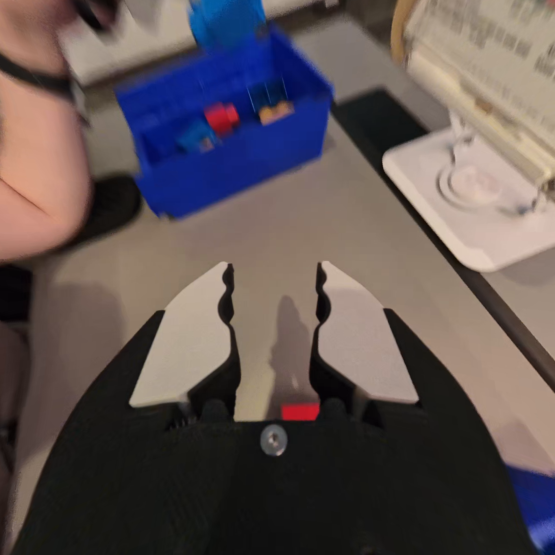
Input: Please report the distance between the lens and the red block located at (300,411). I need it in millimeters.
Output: 226 millimeters.
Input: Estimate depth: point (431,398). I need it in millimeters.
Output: 62 millimeters.
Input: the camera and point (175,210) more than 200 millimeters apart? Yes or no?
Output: Yes.
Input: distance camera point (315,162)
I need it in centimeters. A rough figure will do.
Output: 40 centimeters.
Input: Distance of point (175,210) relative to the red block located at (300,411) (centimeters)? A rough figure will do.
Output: 32 centimeters.
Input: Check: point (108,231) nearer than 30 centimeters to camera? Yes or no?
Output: No.
